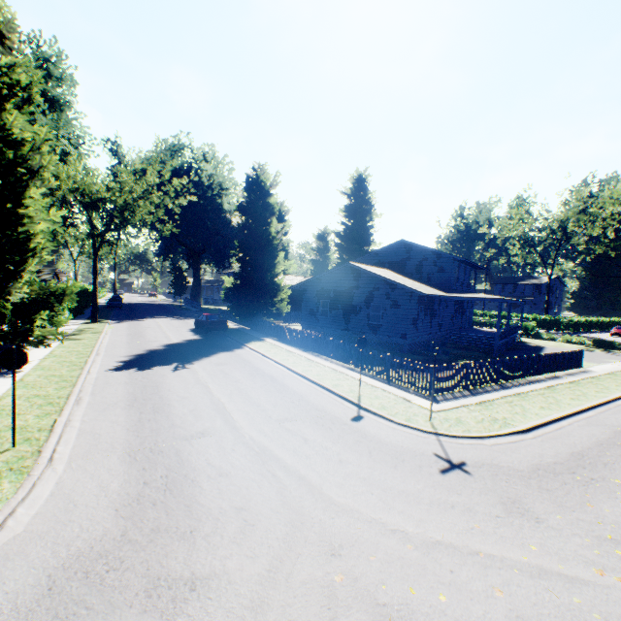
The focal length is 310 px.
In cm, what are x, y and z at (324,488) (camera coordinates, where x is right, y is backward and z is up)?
(29, -642, -368)

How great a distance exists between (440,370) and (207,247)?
50591 mm

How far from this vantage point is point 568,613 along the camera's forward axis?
13.4ft

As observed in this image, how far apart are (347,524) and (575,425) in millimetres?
9946

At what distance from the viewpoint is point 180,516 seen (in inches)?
214

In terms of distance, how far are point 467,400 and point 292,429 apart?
754cm

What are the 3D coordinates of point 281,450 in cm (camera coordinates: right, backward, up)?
(-72, -786, -355)

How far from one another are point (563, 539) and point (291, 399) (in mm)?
8159

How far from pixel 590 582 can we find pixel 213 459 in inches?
274

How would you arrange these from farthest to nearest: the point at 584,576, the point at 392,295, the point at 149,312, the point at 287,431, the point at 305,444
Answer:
the point at 149,312, the point at 392,295, the point at 287,431, the point at 305,444, the point at 584,576

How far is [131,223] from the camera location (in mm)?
28188

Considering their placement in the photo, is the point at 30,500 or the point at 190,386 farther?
the point at 190,386

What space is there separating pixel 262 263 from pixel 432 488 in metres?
25.3

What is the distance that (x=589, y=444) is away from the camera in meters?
9.21

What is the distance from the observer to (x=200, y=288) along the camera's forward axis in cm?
6512

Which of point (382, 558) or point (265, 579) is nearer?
point (265, 579)

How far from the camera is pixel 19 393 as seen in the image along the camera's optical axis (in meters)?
10.5

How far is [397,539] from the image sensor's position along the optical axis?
518 centimetres

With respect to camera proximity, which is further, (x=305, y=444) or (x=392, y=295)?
(x=392, y=295)

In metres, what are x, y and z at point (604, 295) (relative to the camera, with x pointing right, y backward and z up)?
(66.94, -70.81, 3.43)

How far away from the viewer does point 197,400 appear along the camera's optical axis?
1108cm

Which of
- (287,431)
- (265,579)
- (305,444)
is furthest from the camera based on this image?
(287,431)

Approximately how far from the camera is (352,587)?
14.1 ft
